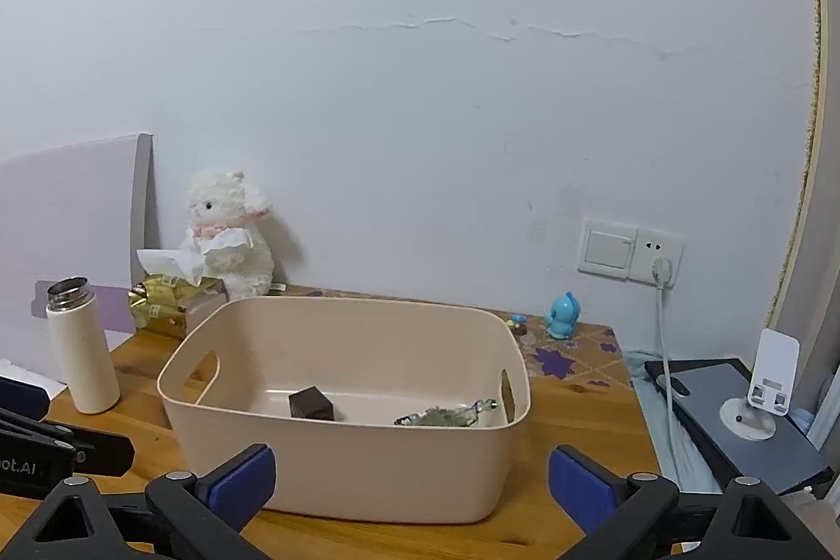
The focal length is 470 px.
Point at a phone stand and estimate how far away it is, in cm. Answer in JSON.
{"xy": [762, 398], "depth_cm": 50.1}
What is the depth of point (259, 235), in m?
0.731
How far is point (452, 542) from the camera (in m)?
0.363
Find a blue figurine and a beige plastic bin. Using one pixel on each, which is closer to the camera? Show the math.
Blue figurine: pixel (563, 317), depth ≈ 68.0 cm
Beige plastic bin: pixel (358, 467), depth ≈ 32.7 cm
Depths: 32.7 < 68.0
Answer: beige plastic bin
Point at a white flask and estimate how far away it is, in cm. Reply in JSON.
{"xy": [79, 350], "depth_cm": 41.8}
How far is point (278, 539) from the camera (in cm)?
34.9
